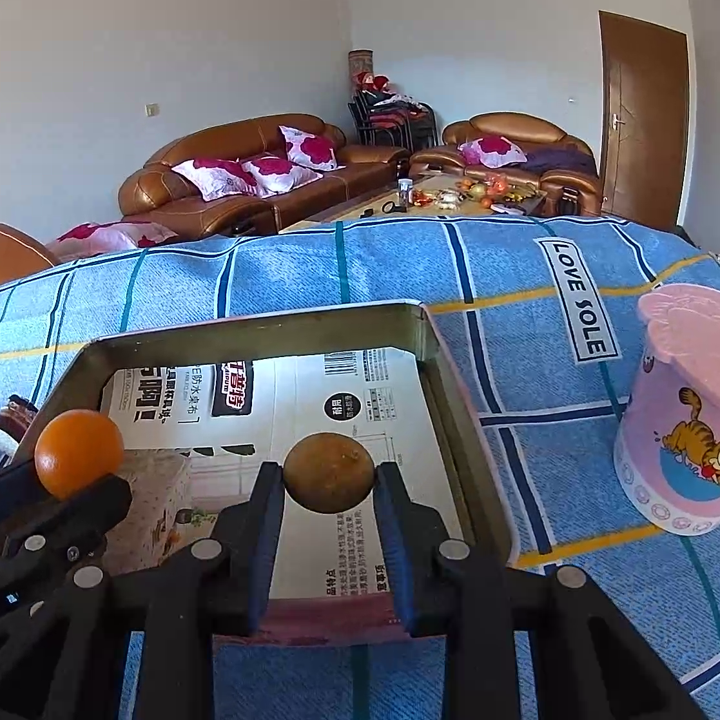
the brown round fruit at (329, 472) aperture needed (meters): 0.027
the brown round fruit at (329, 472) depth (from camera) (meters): 0.113
